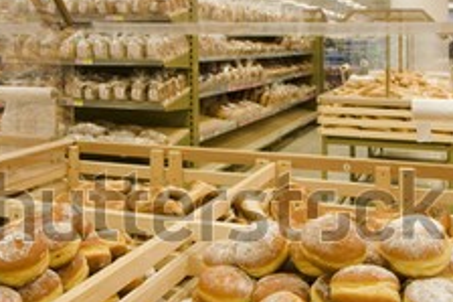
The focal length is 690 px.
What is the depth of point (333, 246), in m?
1.264
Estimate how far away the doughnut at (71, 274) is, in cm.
154.0
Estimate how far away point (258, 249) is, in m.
1.396
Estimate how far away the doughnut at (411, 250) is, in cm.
121.7
